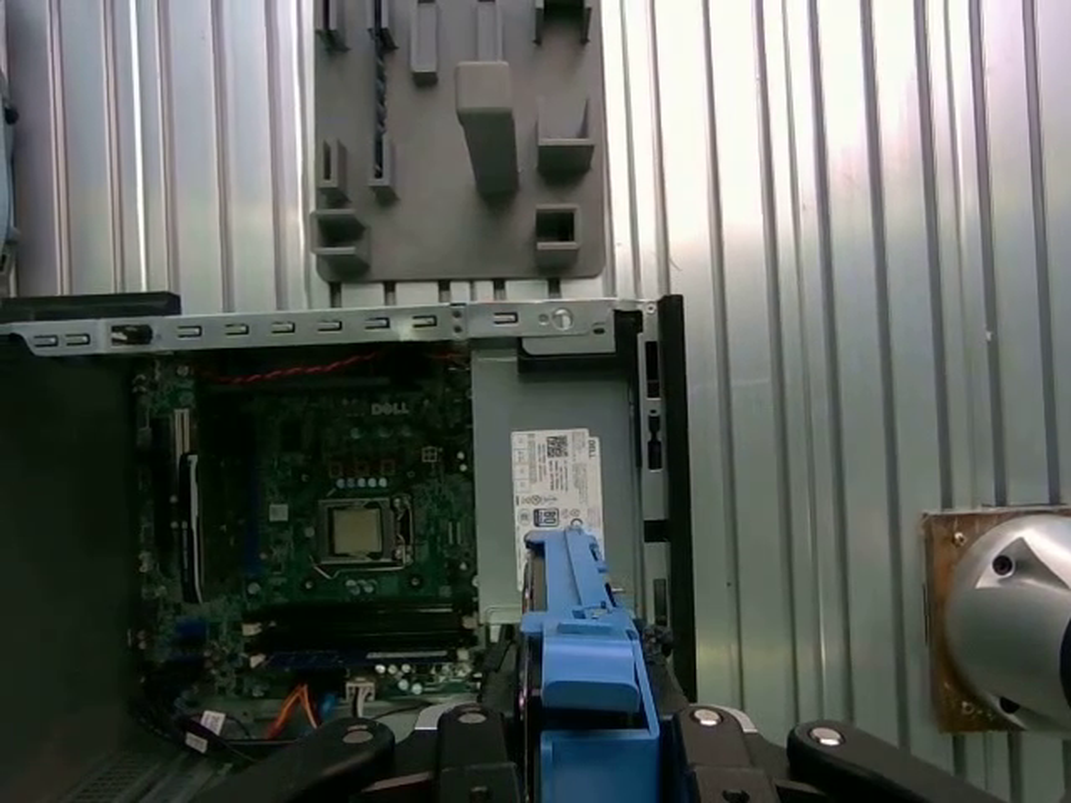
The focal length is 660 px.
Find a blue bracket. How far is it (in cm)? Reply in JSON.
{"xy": [586, 636], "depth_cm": 13.0}
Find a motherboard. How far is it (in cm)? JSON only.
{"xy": [307, 522], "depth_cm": 45.7}
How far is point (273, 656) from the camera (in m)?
0.442
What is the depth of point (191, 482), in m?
0.388
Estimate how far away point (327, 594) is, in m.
0.456
